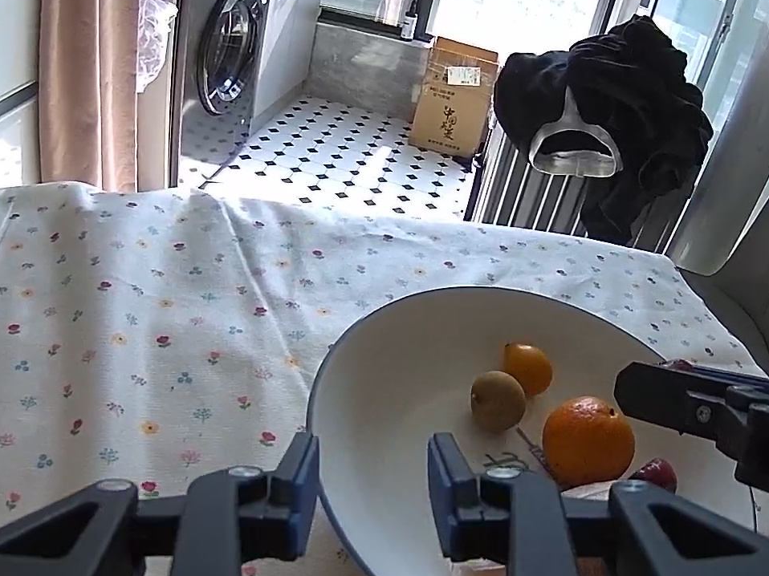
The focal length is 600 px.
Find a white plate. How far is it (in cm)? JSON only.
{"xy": [393, 383], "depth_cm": 26.8}
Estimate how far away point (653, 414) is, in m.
0.170
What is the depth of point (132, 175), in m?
1.228
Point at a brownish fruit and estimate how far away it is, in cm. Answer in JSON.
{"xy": [496, 394], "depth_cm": 26.6}
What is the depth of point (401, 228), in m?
0.421
